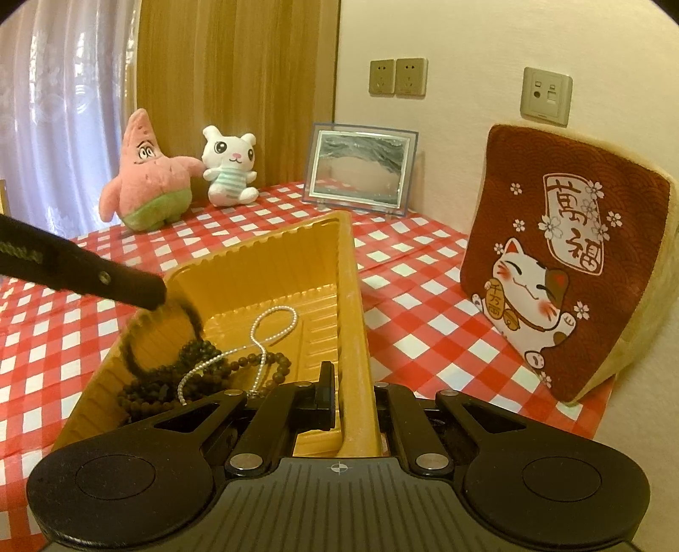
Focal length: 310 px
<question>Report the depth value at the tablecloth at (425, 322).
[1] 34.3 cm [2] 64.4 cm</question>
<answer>1</answer>
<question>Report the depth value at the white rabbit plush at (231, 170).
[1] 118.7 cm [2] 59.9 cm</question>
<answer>2</answer>
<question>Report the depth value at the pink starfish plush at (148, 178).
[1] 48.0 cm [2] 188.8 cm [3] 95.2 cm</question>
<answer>1</answer>
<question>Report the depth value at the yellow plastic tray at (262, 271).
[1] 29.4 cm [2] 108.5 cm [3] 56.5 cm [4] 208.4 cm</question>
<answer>1</answer>
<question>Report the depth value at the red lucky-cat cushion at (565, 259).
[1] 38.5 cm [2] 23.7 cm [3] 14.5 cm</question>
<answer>2</answer>
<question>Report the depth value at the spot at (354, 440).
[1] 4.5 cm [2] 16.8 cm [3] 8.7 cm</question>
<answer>3</answer>
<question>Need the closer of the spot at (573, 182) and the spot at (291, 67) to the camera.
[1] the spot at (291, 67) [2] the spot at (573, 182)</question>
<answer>2</answer>
